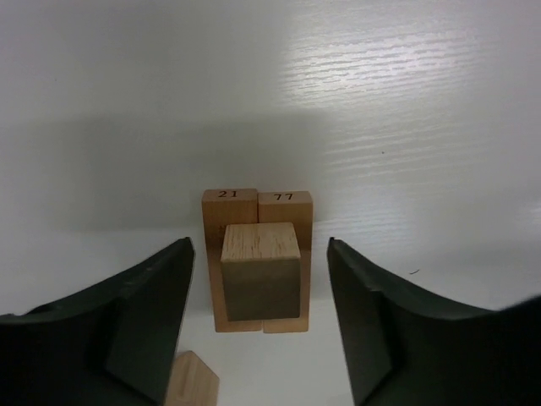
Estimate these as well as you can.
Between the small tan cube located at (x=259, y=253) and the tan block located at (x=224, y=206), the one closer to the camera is the small tan cube.
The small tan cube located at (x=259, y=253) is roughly 0.029 meters across.
